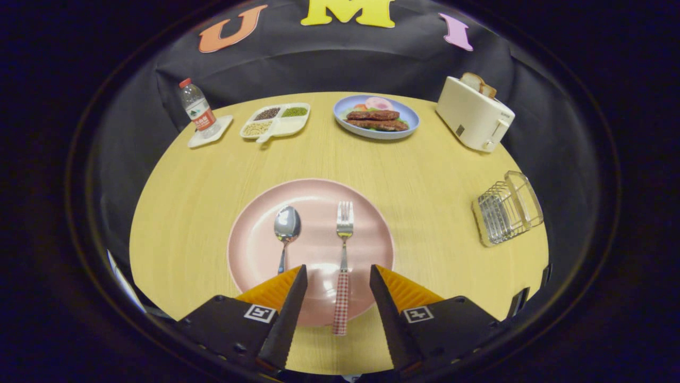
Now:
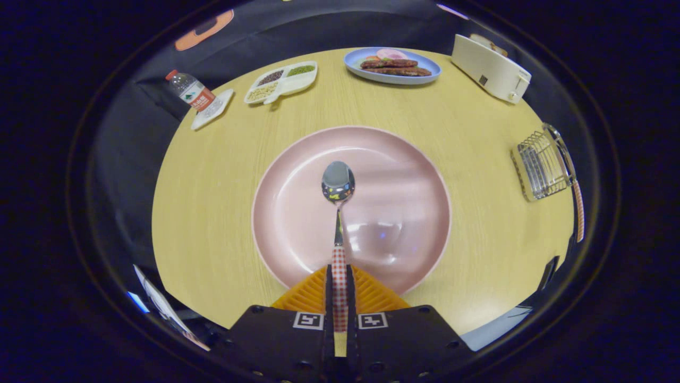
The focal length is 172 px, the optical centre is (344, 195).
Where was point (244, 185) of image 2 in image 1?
[225, 213]
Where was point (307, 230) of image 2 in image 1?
[273, 261]
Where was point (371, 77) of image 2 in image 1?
[353, 130]
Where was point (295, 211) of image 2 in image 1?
[265, 244]
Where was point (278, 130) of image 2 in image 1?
[263, 170]
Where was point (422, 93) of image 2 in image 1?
[396, 148]
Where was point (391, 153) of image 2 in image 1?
[353, 206]
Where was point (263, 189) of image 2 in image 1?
[242, 221]
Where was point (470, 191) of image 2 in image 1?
[424, 241]
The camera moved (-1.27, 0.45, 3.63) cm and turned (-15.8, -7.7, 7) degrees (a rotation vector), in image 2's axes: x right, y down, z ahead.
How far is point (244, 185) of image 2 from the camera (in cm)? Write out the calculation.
Match in image 1: (225, 213)
Lens distortion: too large to triangulate
Depth by eye ≈ 21.5 cm
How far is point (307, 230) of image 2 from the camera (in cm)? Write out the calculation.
Match in image 1: (273, 261)
Lens distortion: too large to triangulate
Depth by eye ≈ 17.7 cm
